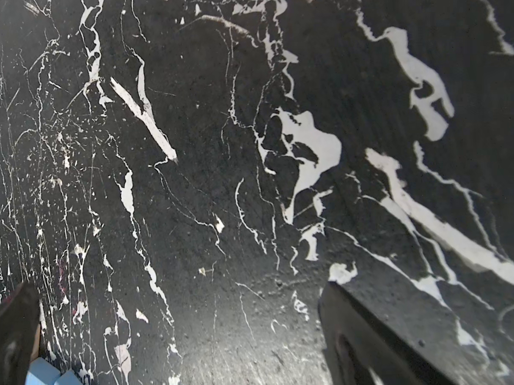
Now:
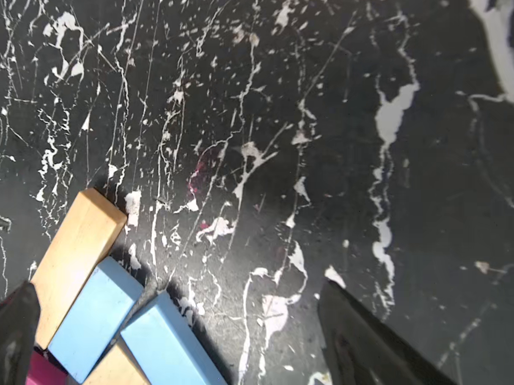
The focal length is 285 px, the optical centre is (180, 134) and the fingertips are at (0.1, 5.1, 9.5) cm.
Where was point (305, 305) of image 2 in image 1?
[135, 345]
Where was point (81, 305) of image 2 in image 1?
out of view
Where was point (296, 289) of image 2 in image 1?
[127, 334]
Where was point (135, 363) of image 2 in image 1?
out of view
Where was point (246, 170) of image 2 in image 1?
[80, 263]
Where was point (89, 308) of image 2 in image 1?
out of view
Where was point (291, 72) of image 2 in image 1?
[80, 192]
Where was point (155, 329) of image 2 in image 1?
out of view
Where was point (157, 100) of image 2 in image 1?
[32, 239]
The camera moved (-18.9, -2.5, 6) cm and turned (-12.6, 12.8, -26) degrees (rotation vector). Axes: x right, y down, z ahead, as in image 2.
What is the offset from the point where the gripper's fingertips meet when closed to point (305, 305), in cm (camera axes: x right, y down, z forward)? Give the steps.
In image 1: (135, 345)
Lens distortion: small
Corrected for the turn = (135, 345) rotated by (12.6, -12.8, 26) degrees = (3, 224)
Parallax in x = 3 - 305 = -302 px
Pixels from centre = 3 - 180 = -177 px
Depth = (focal length * move right - pixels from centre * move ahead) / parallax = (285 * (-18.9) - (-177) * 6) / (-302) = (-5386.5 - (-1062)) / (-302) = -4324.5 / (-302) = 14.3 cm
Right of the camera: about 6.3 cm
Down from the camera: about 8.0 cm
Offset = (right, down, depth) - fingertips = (6.3, 8.0, 14.3) - (0.1, 5.1, 9.5) = (6.2, 2.9, 4.8) cm
Between the fingers? no
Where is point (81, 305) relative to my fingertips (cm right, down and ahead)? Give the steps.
In image 1: out of view, so can't triangulate
Depth: about 16.5 cm
Right of the camera: about -5.8 cm
Down from the camera: about 9.3 cm
Offset = (right, down, depth) - fingertips = (-5.8, 9.3, 16.5) - (0.1, 5.1, 9.5) = (-5.9, 4.2, 7.0) cm
Between the fingers? no
